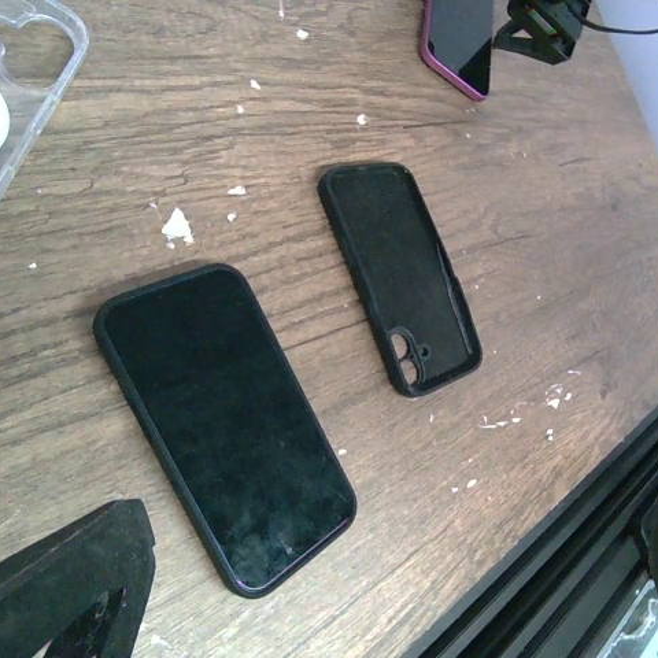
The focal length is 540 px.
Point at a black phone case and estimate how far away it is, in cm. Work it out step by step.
Position in the image: (387, 236)
Edge pixels: (360, 164), (444, 384)
Size in the image = √((444 − 360)² + (384 − 164)²) = 235 px
True size ≈ 15.2 cm
Depth = focal length × true size / size in the image = 540 × 15.2 / 235 = 34.9 cm
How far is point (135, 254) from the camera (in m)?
0.257
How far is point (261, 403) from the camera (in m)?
0.264
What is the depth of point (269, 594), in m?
0.256
